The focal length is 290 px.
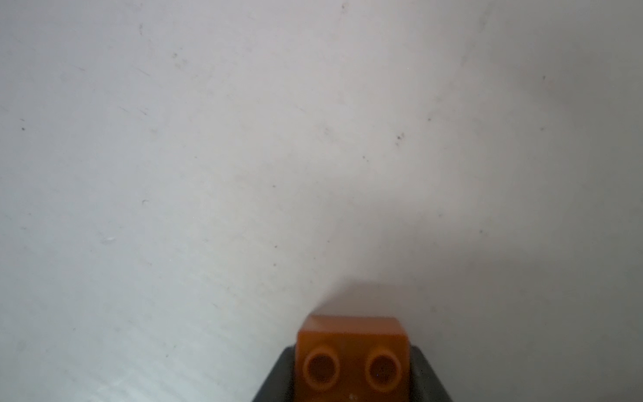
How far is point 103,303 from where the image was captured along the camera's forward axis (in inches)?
4.25

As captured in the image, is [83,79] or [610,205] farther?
[83,79]

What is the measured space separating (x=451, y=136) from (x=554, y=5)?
7.1cm

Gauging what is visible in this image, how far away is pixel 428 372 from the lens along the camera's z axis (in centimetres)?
7.7

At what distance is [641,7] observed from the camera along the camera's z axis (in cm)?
10.6

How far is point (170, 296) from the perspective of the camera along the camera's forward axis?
0.349ft

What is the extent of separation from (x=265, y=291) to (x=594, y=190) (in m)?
0.12

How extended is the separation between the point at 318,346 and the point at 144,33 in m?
0.12

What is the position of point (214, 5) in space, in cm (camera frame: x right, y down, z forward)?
(-4.2, -7.3, 12.0)

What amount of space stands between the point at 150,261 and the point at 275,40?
3.47 inches

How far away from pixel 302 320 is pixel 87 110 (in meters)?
0.11

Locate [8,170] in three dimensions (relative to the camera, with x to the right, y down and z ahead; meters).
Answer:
(-0.110, -0.011, 0.117)

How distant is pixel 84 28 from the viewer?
12.3 cm

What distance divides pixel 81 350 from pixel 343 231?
0.09 meters

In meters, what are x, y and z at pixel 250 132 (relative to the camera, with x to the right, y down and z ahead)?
(-0.026, -0.024, 0.111)

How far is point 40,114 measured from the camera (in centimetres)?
11.9

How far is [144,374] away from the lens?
4.11 inches

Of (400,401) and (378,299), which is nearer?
(400,401)

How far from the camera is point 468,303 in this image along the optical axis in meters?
0.10

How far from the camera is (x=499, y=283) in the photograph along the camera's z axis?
9.8cm
